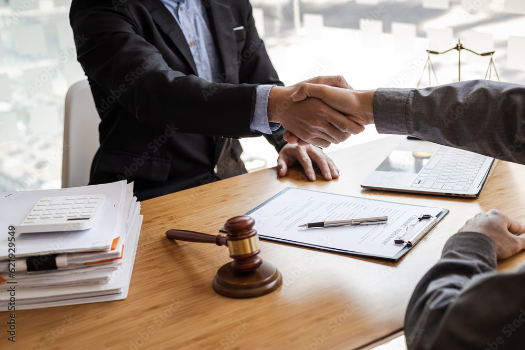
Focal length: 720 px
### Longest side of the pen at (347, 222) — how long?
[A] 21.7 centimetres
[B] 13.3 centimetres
[B] 13.3 centimetres

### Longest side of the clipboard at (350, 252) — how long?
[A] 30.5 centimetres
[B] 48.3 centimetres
[A] 30.5 centimetres

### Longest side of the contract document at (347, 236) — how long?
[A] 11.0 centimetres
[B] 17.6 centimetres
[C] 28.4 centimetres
[C] 28.4 centimetres

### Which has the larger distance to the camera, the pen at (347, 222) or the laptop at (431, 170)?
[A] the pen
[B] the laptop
[B] the laptop

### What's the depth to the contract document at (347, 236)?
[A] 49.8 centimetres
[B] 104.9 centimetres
[B] 104.9 centimetres

